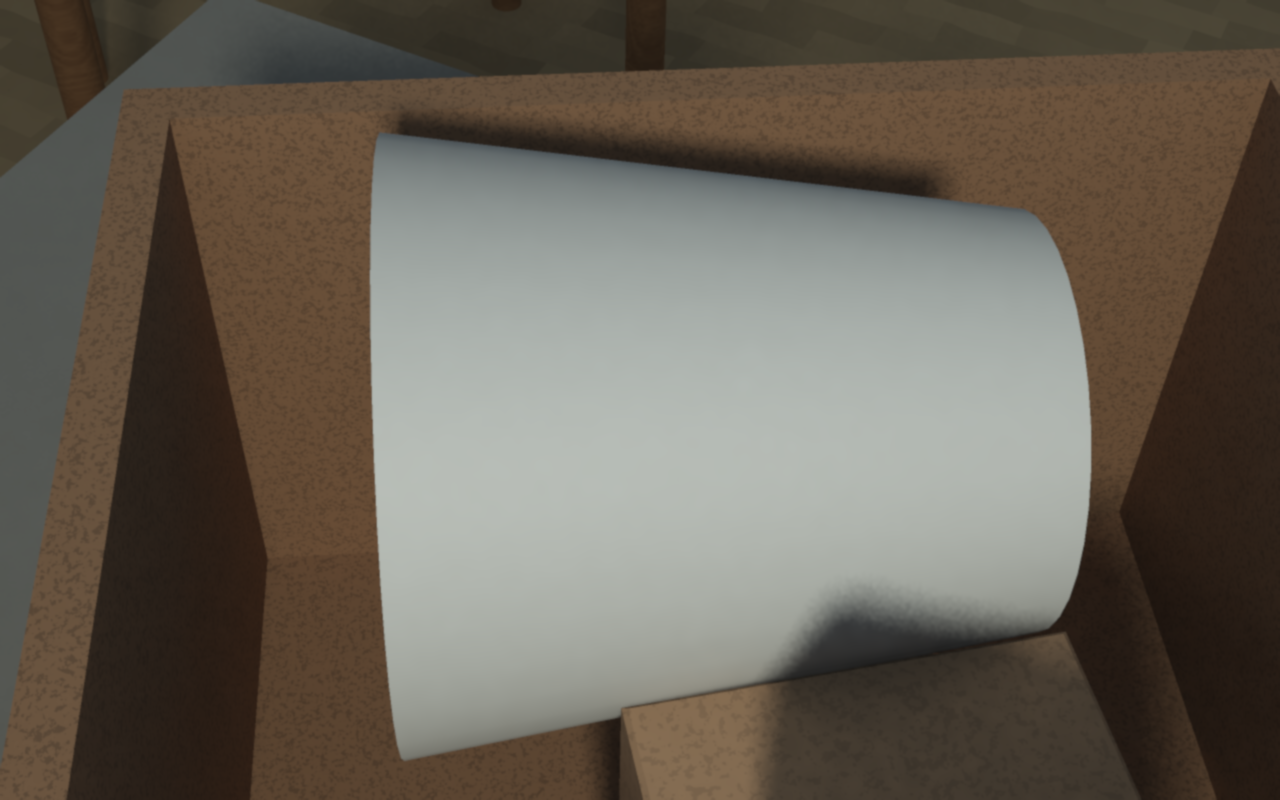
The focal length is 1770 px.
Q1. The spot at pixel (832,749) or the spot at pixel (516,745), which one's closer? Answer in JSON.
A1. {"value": "spot at pixel (832,749)"}

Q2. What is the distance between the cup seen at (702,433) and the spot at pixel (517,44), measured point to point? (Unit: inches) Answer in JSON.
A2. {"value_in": 56.4}

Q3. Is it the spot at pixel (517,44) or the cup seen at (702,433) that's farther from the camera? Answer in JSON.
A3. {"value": "spot at pixel (517,44)"}

